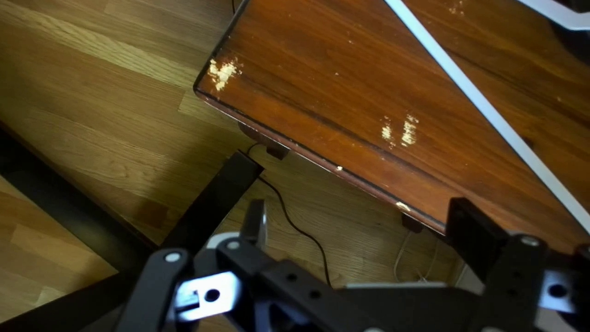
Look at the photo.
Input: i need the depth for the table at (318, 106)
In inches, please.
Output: Approximately 12.6 inches.
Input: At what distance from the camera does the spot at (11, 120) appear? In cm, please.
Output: Approximately 87.5 centimetres.
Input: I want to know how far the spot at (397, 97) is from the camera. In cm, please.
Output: Approximately 32.1 centimetres.
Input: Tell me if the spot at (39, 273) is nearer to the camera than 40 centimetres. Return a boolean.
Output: False
